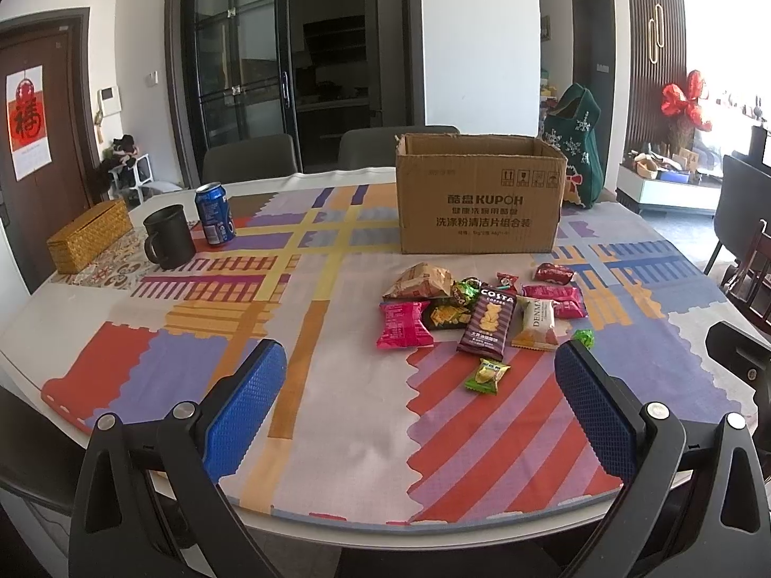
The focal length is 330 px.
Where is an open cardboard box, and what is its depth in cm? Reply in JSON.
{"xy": [478, 199], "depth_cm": 42.9}
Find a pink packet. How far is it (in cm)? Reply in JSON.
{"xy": [402, 325], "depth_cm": 31.6}
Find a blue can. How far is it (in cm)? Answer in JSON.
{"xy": [214, 213], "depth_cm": 49.9}
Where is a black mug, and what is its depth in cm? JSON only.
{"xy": [166, 236], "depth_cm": 44.2}
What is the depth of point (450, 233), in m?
0.458
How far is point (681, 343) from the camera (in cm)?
28.2
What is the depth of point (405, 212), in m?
0.444
